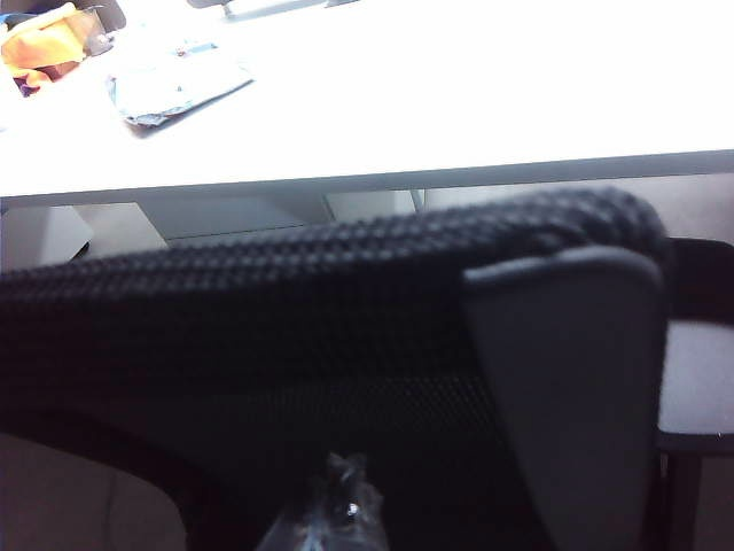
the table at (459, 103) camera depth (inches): 23.9
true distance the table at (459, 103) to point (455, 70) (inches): 3.7
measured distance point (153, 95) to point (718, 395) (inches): 34.1
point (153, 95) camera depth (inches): 33.8
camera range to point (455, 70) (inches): 26.6
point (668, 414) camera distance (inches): 16.7
